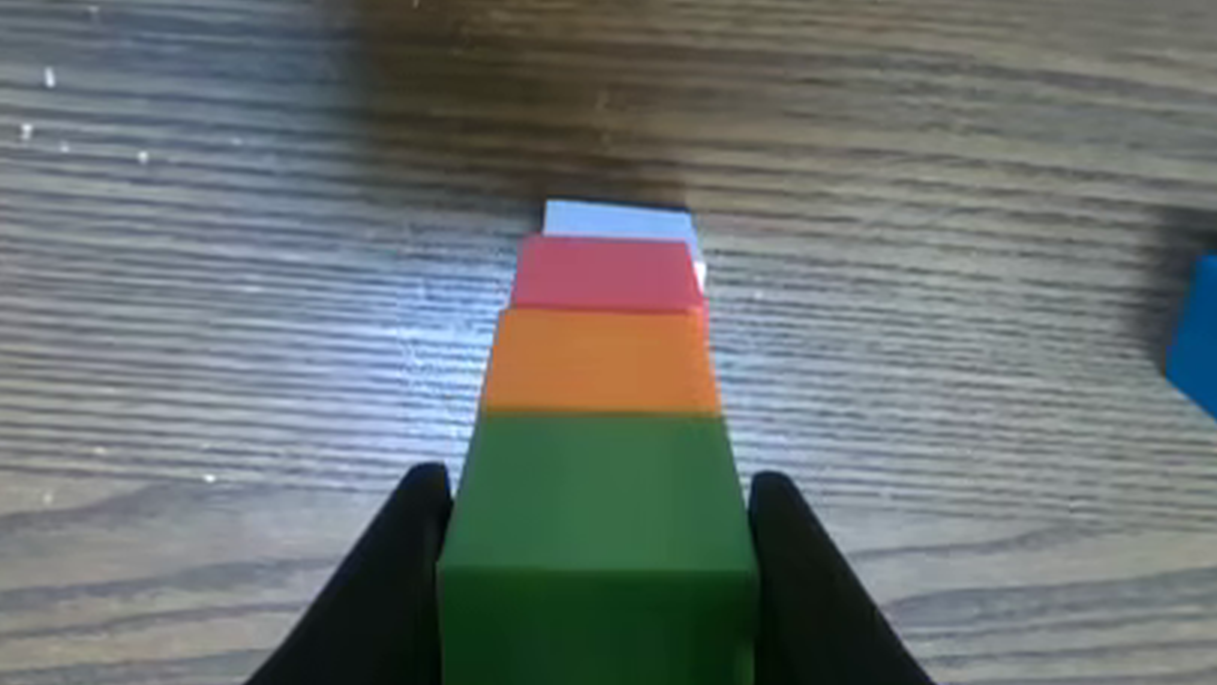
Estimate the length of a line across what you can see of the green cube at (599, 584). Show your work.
Actual span ≈ 2.6 cm
Edges: (440, 584), (755, 584)
Span in pixels = 755 − 440 = 315 px
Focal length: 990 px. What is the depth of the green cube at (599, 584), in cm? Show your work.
Depth = focal length × actual span ÷ span in pixels = 990 × 2.6 ÷ 315 = 8.2 cm
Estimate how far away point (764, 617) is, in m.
0.080
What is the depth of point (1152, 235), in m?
0.180
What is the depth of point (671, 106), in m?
0.173
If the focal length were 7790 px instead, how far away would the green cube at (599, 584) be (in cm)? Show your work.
Depth = focal length × actual span ÷ span in pixels = 7790 × 2.6 ÷ 315 = 64.3 cm
